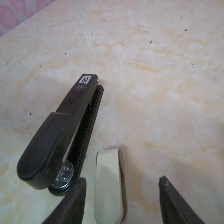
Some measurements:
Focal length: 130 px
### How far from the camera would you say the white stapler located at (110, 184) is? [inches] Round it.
4 in.

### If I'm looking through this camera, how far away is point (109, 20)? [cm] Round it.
Depth: 34 cm.

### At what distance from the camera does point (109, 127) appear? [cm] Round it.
Maybe 18 cm.

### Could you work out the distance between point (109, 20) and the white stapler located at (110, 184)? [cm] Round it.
Approximately 37 cm.

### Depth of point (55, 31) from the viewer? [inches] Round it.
14 in from the camera.

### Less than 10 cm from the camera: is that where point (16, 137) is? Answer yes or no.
no

